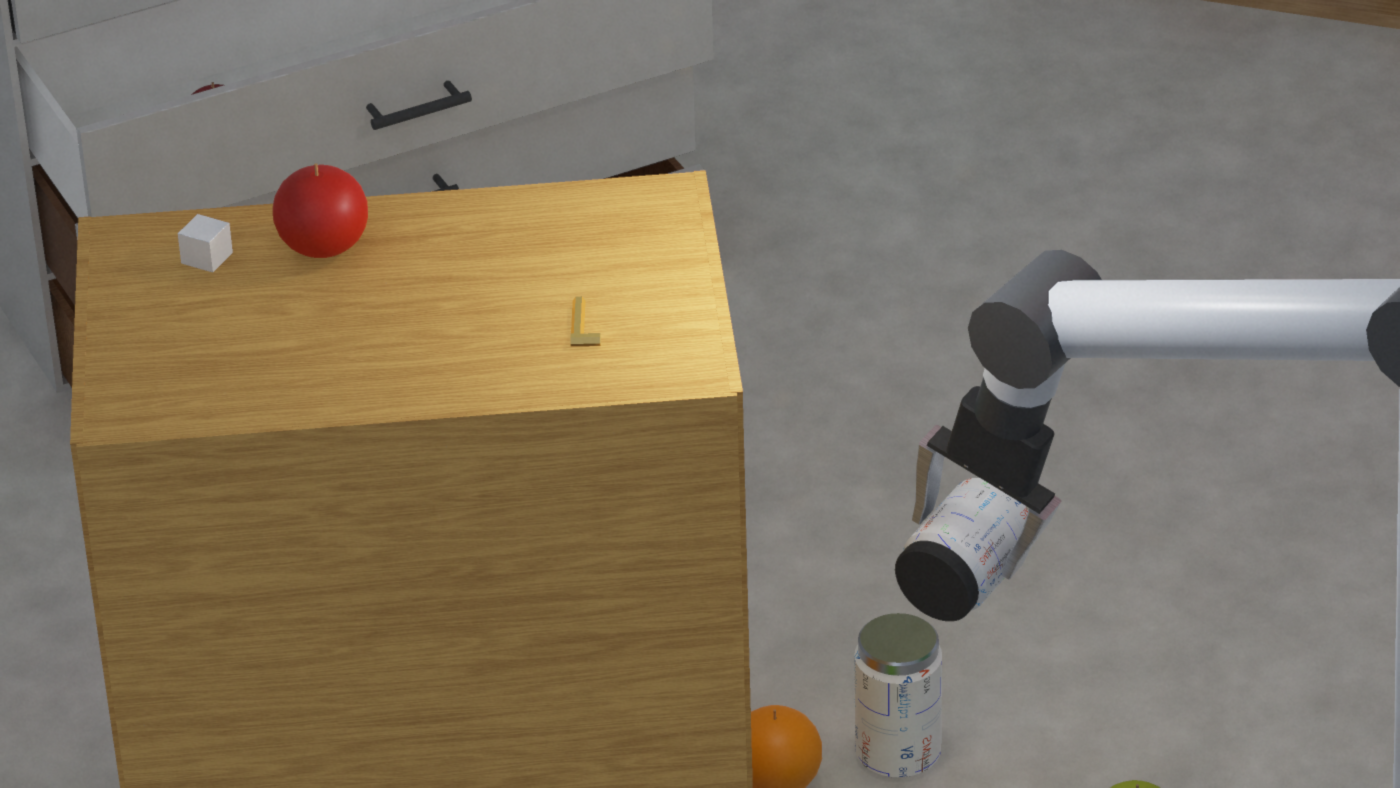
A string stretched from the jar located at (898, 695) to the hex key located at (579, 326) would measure 2.2 ft.
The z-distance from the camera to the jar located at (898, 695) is 12.5 ft.
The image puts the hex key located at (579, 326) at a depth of 10.8 ft.
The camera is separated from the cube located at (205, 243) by 11.0 ft.
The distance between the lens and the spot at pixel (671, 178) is 11.3 ft.
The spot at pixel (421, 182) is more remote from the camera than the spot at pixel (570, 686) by 2.9 ft.
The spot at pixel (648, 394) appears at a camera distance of 10.6 ft.
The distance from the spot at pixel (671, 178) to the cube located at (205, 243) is 1.2 ft.
